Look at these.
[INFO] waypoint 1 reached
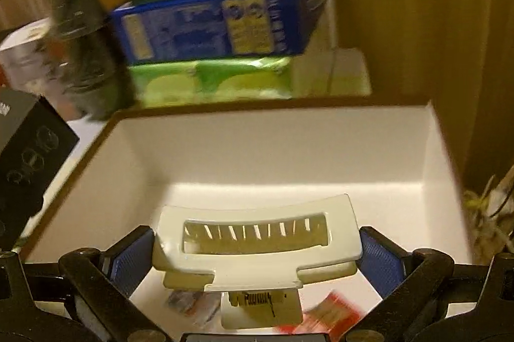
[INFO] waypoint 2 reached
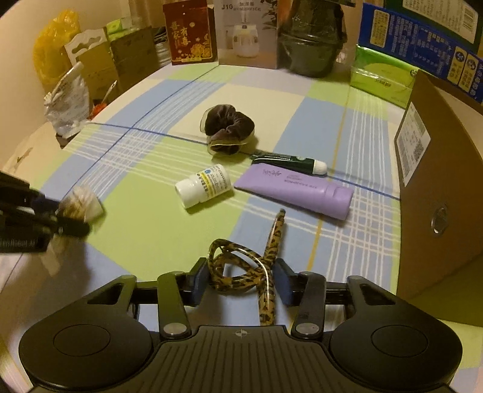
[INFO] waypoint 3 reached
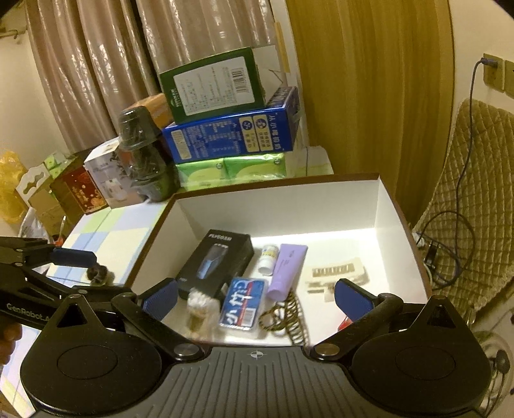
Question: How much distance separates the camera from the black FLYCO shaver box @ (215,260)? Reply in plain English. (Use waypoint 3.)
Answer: Around 36.3 centimetres.

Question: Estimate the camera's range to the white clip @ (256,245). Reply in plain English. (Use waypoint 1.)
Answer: I'd estimate 13.6 centimetres.

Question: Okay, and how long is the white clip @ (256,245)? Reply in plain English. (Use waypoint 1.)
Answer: I'd put the white clip @ (256,245) at 7.5 centimetres.

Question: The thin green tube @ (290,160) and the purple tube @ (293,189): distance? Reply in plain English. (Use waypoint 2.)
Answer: roughly 4.9 centimetres

